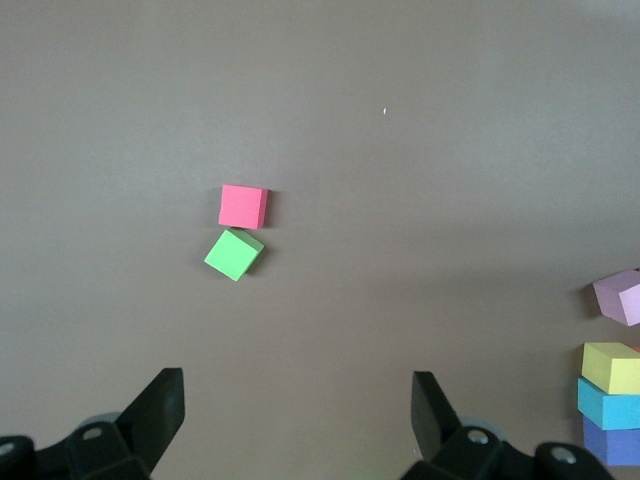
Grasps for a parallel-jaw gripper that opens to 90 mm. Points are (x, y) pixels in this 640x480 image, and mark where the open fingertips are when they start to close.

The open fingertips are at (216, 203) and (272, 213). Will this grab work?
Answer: Yes

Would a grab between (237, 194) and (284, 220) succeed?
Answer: No

